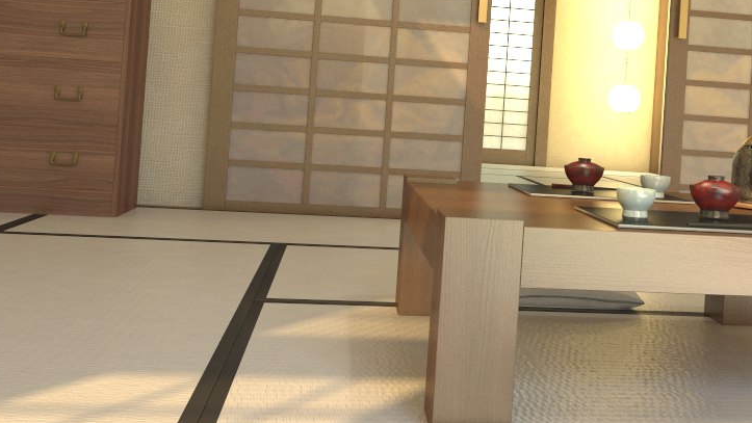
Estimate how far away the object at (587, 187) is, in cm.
241.8
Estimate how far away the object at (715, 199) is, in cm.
179.5
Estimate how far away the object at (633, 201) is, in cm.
173.8
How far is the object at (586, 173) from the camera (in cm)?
229.6
